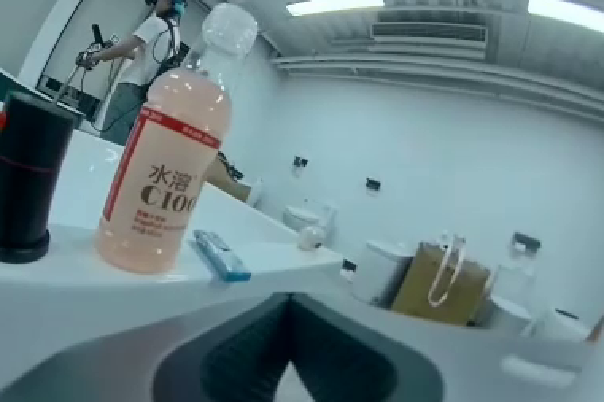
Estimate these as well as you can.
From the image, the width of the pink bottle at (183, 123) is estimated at 5.3 cm.
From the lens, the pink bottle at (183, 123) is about 13.5 cm away.
